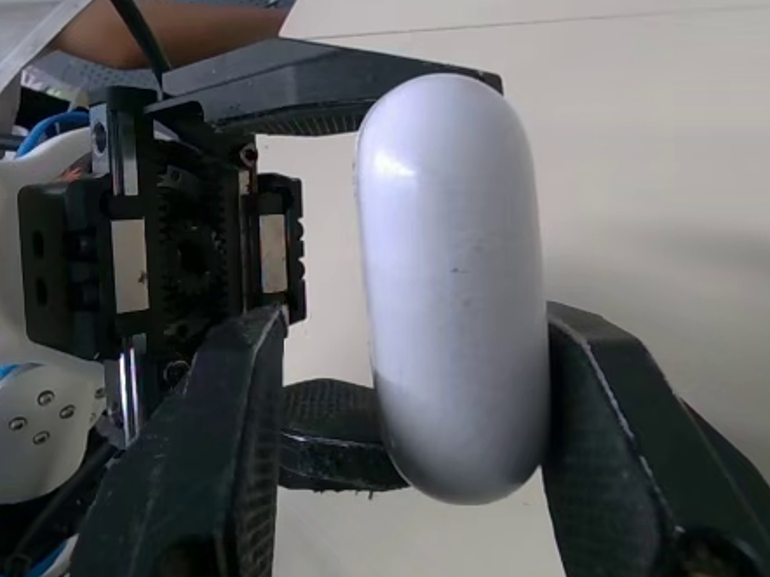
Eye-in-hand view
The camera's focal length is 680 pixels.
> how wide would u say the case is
2.1 cm.
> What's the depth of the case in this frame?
7.5 cm.
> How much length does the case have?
5.2 cm.
